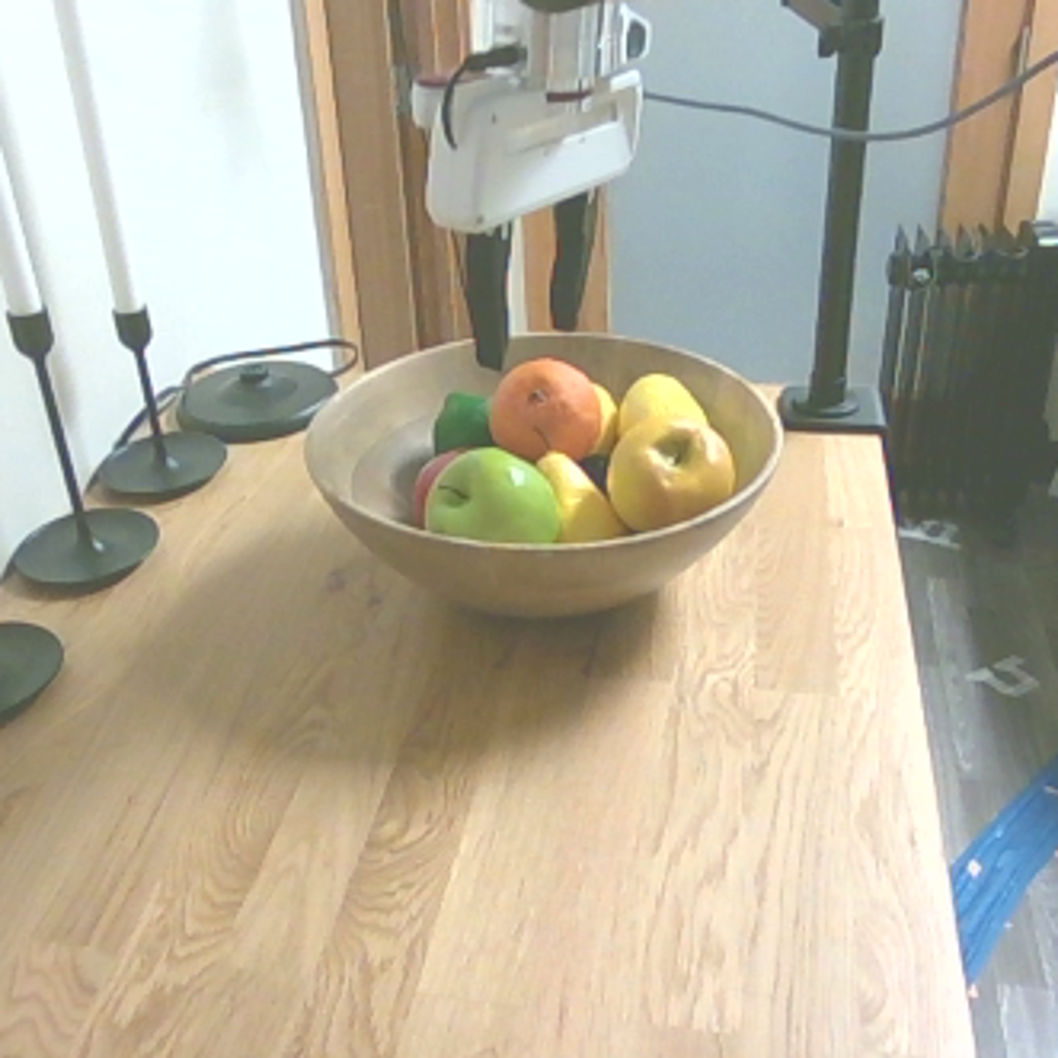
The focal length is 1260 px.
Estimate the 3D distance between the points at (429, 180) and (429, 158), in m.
0.012
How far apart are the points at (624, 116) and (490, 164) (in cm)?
16.1
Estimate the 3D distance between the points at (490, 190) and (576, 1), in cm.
13.7
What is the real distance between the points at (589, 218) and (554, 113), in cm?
10.0
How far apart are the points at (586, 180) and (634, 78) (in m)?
0.072
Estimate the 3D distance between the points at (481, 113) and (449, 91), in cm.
2.1
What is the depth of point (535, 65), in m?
0.714
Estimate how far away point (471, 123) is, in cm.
68.9
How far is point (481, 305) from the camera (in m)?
0.781
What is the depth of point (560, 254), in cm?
84.4
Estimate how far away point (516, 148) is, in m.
0.725
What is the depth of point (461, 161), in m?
0.696
